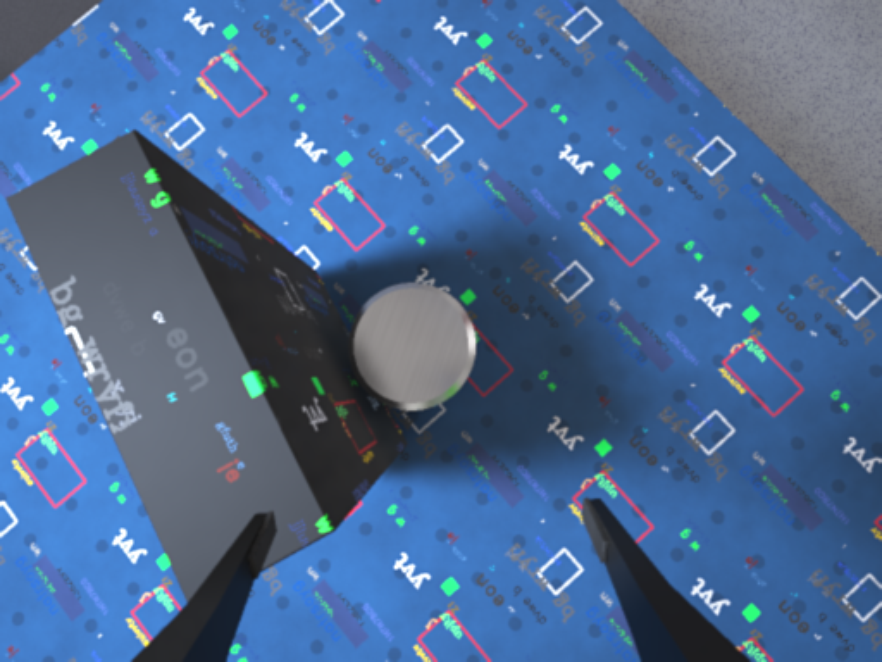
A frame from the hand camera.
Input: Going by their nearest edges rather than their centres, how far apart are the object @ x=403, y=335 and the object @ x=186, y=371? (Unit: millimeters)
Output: 8 mm
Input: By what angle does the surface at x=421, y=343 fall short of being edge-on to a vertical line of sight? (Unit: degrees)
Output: 90 deg
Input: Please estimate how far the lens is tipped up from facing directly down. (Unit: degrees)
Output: 7 deg
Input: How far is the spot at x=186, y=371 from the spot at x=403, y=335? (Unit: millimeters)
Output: 130 mm
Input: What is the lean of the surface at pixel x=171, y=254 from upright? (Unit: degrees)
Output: 90 deg
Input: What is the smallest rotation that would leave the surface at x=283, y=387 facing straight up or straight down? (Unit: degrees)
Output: 90 deg
